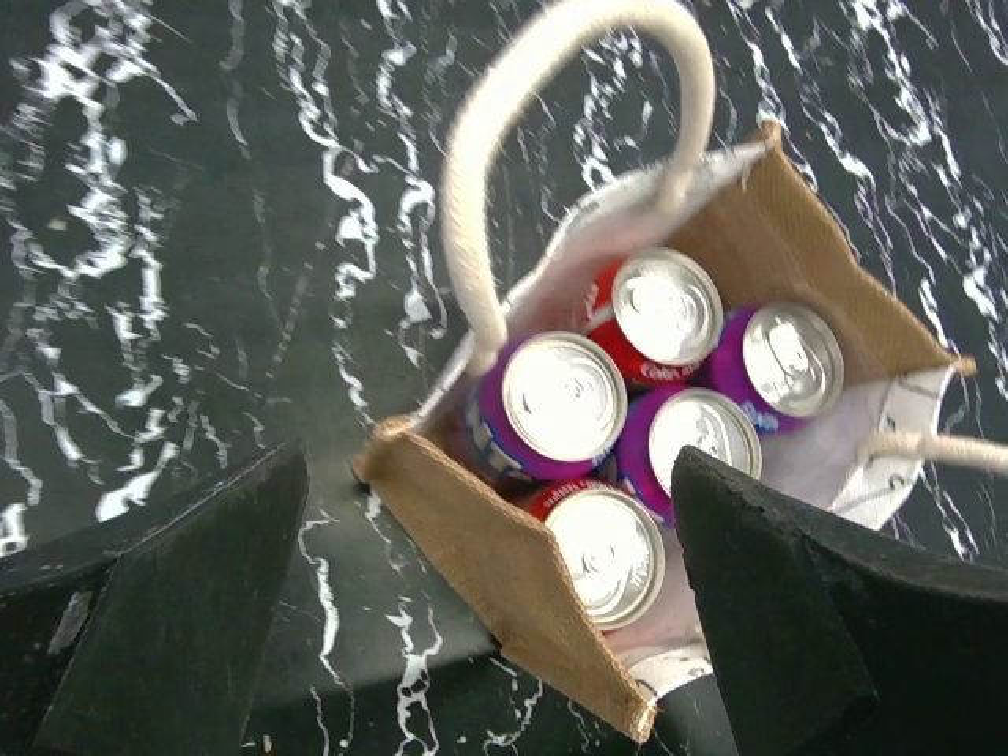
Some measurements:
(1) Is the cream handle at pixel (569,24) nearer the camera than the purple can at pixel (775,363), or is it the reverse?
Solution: cream handle
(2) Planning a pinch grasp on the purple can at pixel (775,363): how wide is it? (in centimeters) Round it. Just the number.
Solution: 6
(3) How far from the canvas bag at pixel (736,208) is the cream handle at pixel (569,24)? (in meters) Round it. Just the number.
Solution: 0.18
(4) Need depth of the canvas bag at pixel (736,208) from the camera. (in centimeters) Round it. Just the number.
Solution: 29
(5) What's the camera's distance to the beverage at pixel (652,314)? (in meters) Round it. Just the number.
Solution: 0.27
